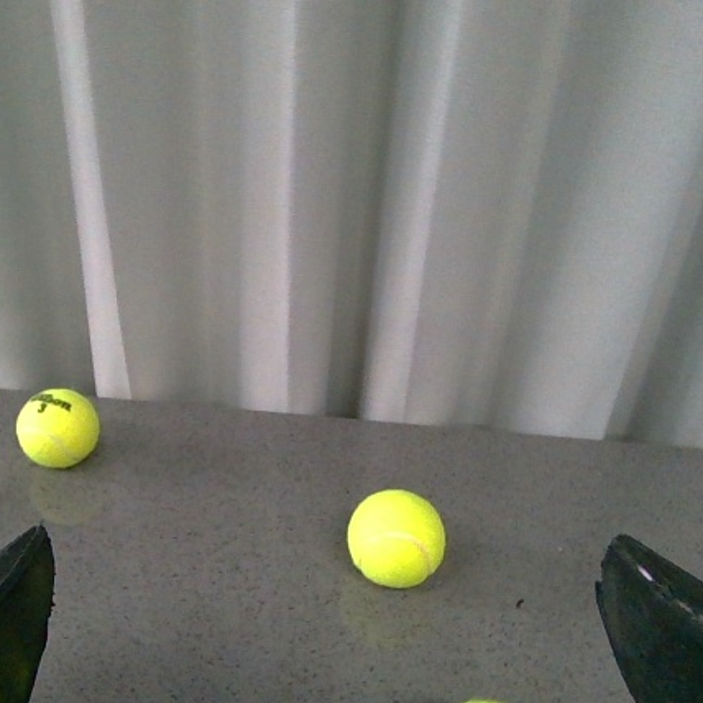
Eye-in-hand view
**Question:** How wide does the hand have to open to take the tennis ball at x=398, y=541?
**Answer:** Looks like 6.5 cm.

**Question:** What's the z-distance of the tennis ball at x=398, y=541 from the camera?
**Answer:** Estimated at 44.2 cm.

